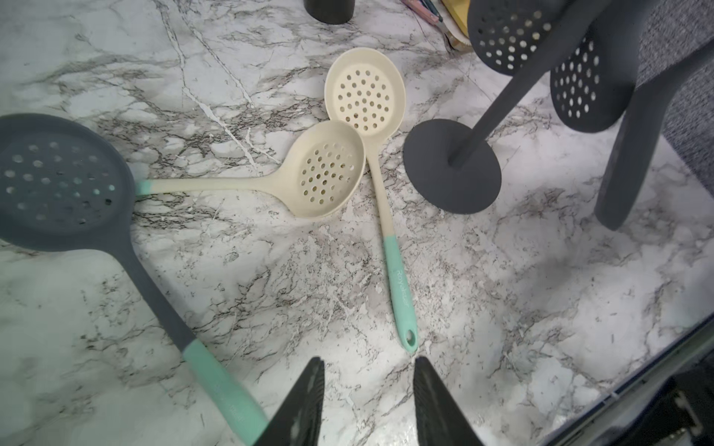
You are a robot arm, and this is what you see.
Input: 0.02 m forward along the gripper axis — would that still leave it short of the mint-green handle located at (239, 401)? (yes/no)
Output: Yes.
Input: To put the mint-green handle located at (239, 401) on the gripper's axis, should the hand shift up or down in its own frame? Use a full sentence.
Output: In gripper coordinates, pointing straight at the mint-green handle located at (239, 401) requires the gripper to move down.
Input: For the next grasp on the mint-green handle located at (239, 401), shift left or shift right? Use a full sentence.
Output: The mint-green handle located at (239, 401) is positioned to the gripper's left.
